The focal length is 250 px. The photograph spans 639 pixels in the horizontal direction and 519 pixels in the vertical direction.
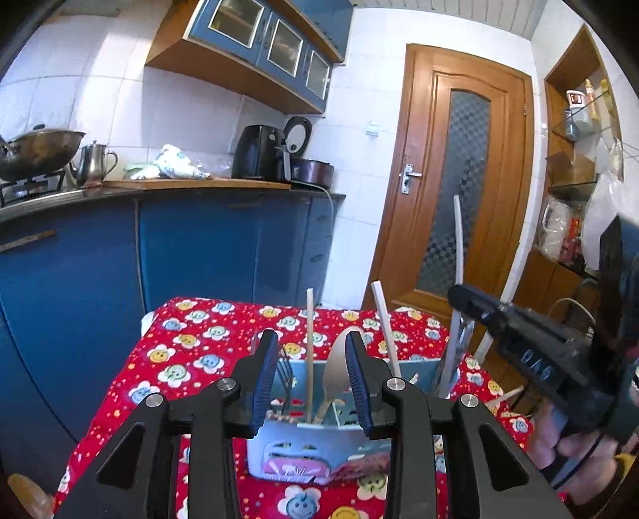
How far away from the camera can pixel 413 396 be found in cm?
6.9

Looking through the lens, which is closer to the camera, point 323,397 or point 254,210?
point 323,397

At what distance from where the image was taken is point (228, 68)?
731 millimetres

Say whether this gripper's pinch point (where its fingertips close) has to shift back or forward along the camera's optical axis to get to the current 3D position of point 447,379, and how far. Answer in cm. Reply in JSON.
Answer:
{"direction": "forward", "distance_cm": 5.6}

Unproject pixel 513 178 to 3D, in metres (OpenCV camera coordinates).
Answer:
(1.144, -0.546, 0.991)

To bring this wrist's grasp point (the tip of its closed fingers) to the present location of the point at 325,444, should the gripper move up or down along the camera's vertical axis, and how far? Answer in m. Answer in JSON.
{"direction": "down", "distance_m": 0.080}

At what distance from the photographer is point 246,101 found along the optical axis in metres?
1.121

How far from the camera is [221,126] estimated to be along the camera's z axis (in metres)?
1.067

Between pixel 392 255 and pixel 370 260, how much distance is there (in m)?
0.157

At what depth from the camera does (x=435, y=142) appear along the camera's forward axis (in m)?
1.142

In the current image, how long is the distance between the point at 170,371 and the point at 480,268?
1526mm

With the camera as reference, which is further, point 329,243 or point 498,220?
point 329,243

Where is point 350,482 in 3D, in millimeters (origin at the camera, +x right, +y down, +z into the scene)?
(34, 198, 169)

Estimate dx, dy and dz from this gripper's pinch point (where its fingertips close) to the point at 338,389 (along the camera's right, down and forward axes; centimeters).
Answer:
(1.8, 5.0, 3.6)

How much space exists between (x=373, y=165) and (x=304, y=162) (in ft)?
1.383

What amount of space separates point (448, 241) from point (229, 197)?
46.78 inches

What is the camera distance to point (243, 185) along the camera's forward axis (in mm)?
689

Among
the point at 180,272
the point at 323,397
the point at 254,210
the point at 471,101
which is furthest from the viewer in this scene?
the point at 471,101

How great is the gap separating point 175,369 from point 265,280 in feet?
2.508

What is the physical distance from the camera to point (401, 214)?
134.5 centimetres

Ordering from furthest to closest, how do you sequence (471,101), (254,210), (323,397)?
(471,101) → (254,210) → (323,397)

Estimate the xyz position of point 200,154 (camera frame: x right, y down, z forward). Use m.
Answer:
(-0.564, -0.588, 1.029)

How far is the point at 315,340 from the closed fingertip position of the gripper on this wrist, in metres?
0.270

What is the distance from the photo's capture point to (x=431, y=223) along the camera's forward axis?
128.9cm

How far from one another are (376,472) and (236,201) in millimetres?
745

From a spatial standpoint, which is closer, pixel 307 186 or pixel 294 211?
pixel 294 211

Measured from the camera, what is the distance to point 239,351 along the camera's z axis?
0.329 meters
